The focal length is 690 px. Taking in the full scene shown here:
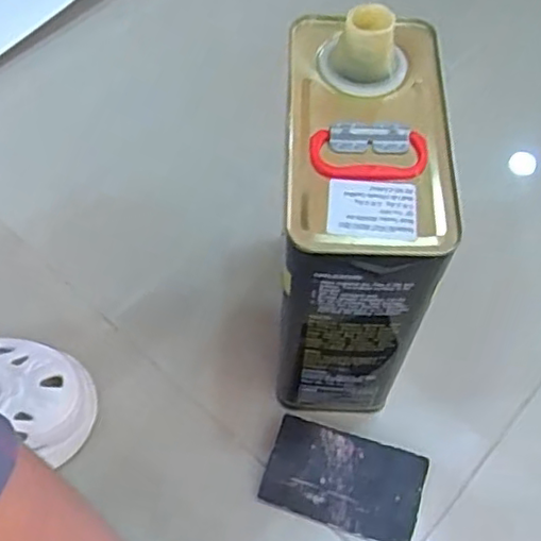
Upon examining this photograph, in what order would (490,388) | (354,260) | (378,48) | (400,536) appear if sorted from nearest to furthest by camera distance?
(354,260) → (378,48) → (400,536) → (490,388)

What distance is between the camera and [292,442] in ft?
1.692

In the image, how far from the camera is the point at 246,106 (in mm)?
831

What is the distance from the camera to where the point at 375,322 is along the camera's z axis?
0.396 meters

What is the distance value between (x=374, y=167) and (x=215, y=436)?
10.46 inches

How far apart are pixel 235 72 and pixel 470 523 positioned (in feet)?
1.838

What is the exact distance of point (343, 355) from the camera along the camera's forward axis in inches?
17.32

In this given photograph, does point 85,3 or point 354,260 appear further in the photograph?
point 85,3

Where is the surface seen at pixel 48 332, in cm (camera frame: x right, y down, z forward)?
(-17.3, 4.8, 54.7)

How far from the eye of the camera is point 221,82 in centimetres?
82.4

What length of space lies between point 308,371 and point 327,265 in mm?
145

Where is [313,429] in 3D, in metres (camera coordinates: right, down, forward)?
(0.032, 0.119, 0.518)

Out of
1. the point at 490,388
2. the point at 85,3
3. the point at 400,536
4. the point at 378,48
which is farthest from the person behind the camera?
the point at 85,3

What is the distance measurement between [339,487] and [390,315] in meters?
0.178

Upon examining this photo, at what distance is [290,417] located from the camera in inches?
20.72

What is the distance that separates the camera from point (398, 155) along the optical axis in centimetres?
36.2

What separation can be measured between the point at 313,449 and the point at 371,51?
28.7cm

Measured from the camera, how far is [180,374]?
0.550m

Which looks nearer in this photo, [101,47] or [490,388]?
[490,388]

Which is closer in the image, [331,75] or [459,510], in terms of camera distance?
[331,75]

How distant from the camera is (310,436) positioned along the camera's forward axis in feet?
1.694

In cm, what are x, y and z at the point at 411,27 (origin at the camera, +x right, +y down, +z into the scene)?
(8.3, -14.3, 40.4)

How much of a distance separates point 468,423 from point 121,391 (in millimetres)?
269
